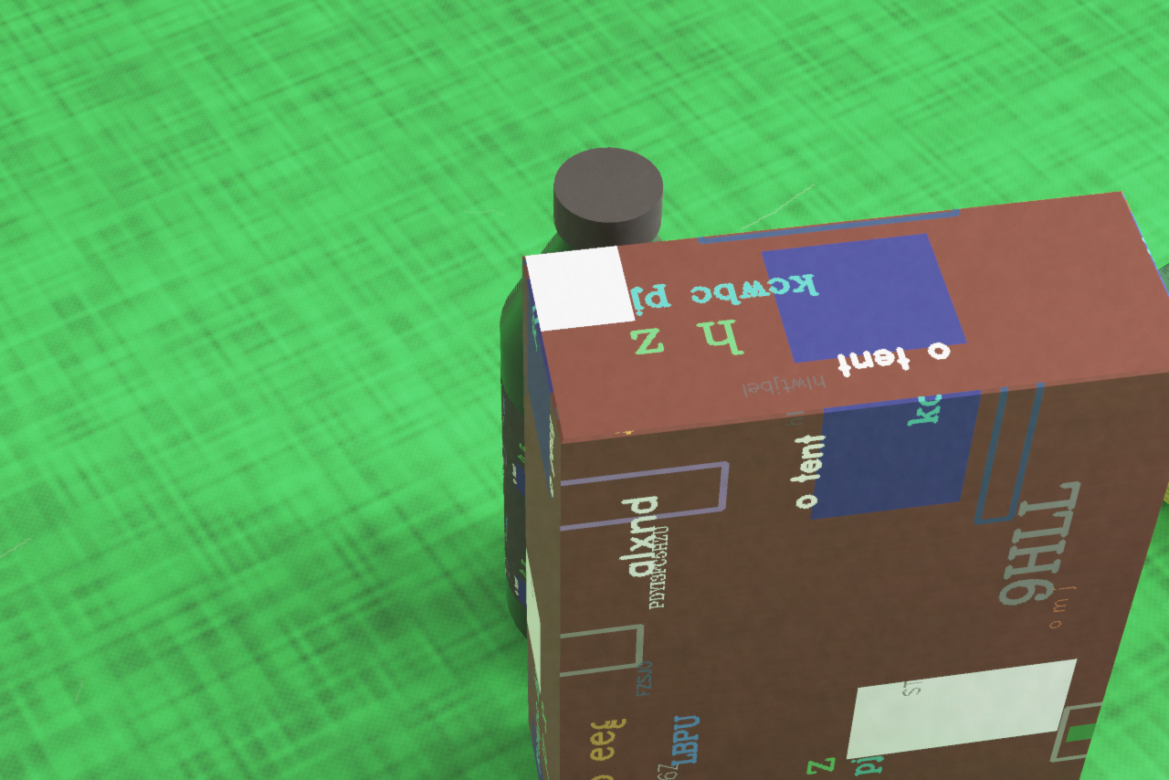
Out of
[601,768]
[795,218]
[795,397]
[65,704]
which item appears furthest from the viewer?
[795,218]

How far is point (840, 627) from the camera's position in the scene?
634 mm

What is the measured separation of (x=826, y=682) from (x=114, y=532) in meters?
0.273

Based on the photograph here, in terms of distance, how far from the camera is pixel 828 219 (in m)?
0.909

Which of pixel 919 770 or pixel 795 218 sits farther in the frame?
pixel 795 218

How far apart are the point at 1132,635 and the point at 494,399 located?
0.234 meters

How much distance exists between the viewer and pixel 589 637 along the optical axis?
61.9cm

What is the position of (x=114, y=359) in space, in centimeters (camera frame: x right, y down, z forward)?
(-16.8, -1.1, 85.7)

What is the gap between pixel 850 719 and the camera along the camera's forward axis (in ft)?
2.191

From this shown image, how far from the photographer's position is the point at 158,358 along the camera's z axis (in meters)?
0.858

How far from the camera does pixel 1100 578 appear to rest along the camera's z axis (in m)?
0.637

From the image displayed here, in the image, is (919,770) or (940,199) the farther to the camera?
(940,199)

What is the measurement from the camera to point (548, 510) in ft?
1.995

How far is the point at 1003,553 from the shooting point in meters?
0.621

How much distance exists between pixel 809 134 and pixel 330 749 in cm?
33.3

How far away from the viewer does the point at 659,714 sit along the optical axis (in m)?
0.650

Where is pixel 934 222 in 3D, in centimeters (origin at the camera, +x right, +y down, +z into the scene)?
(8.9, -4.3, 60.9)

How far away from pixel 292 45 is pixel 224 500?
239mm

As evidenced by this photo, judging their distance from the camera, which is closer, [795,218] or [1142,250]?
[1142,250]

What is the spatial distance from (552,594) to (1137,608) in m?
0.251

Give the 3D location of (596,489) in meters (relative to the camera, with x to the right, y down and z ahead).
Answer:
(0.003, 0.024, 0.574)

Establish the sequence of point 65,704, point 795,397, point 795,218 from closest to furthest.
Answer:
1. point 795,397
2. point 65,704
3. point 795,218

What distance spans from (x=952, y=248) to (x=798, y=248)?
0.039m
